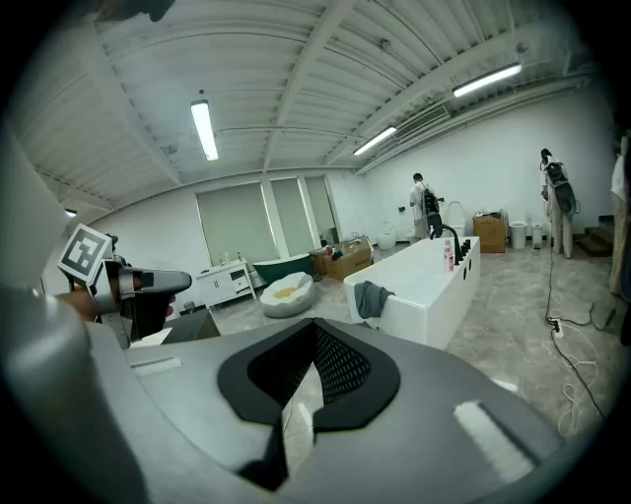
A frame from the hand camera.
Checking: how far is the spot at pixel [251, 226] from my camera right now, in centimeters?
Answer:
328.6 cm.
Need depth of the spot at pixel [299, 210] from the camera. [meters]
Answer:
3.824 m.
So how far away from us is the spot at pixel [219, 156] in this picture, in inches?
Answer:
91.8 in.
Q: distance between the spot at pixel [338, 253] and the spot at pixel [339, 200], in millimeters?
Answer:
2147 mm.
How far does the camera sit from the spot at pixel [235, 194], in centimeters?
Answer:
315.0 cm.
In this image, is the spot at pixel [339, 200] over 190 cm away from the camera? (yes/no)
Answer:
Yes.
